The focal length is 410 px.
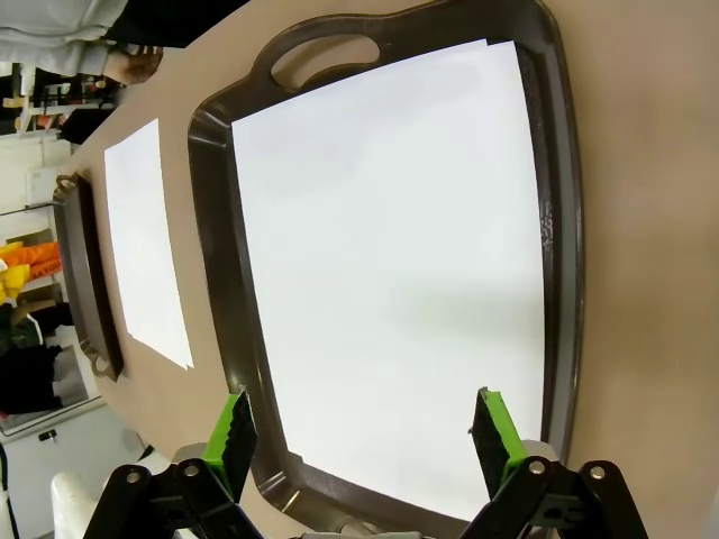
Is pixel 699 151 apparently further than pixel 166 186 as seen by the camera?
No

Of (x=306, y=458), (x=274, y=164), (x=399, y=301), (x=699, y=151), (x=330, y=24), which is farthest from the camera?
(x=306, y=458)

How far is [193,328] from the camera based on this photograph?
1.398 ft

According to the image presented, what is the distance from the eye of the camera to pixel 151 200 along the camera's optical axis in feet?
1.416

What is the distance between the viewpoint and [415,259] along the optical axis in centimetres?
22.8

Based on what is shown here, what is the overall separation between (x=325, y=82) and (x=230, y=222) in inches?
5.75

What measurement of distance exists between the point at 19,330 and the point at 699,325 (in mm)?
3991

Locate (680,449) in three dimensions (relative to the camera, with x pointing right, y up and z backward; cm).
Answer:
(17.0, -9.0, -15.5)

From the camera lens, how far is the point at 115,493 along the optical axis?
7.7 centimetres

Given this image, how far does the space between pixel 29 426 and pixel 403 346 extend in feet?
15.487

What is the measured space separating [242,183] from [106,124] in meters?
0.384

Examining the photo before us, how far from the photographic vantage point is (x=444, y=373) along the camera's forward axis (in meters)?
0.230

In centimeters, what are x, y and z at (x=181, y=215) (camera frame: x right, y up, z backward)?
(-18.8, 7.0, -39.1)

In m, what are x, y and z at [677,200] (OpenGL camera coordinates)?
(0.143, 0.037, -0.141)

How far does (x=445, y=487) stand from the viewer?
0.812 ft

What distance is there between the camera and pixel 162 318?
48.1cm

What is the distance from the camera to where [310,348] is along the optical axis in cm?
30.1

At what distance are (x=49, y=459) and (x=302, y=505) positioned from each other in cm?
465.7

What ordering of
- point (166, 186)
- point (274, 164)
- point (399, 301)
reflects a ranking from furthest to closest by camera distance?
point (166, 186), point (274, 164), point (399, 301)

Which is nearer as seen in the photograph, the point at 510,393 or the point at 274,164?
the point at 510,393

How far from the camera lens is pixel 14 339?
2.570 metres

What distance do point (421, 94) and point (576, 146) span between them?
0.092 metres
